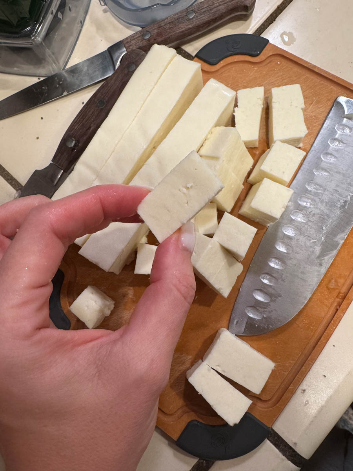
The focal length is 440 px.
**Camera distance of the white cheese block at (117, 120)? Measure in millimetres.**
About 297 mm.

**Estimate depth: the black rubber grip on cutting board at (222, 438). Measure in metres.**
It's roughly 0.286 m from the lens.

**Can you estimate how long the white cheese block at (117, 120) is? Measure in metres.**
It comes to about 0.126 m.

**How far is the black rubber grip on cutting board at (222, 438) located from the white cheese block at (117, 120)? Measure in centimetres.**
About 22.2 cm.

